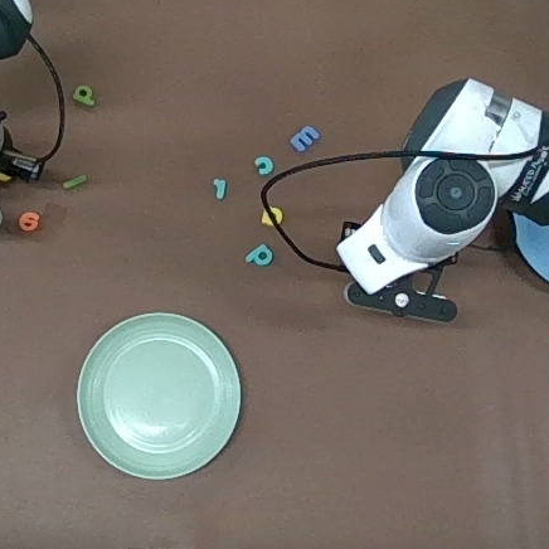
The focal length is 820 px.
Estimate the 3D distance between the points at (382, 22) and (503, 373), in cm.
51.9
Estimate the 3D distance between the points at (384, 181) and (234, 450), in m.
0.411
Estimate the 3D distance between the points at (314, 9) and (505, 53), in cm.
28.1
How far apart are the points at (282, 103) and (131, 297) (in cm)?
34.9
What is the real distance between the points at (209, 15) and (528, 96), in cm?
46.9
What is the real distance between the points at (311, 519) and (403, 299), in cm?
30.3
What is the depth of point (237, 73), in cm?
117.9
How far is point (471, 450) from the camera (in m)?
1.010
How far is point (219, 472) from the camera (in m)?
0.999
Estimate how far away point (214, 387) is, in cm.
103.0
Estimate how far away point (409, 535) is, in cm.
97.9
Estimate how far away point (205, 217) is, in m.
1.108
